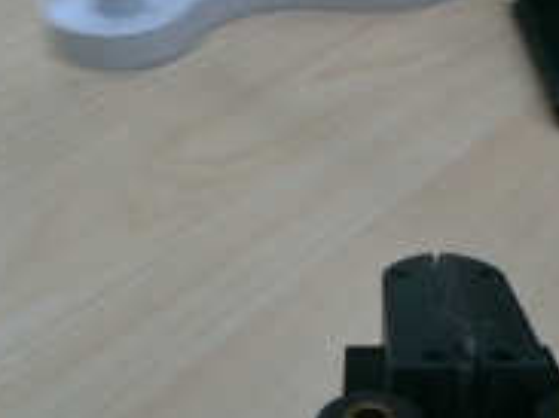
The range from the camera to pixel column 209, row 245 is 21.1 cm.
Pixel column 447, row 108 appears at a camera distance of 26.0 cm.
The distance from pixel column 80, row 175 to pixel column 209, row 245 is 5.5 cm.
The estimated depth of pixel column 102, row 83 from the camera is 27.4 cm.
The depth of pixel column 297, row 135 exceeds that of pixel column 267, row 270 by 4.6 cm.
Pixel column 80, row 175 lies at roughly 23.5 cm from the camera.
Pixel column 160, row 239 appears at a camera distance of 21.4 cm.
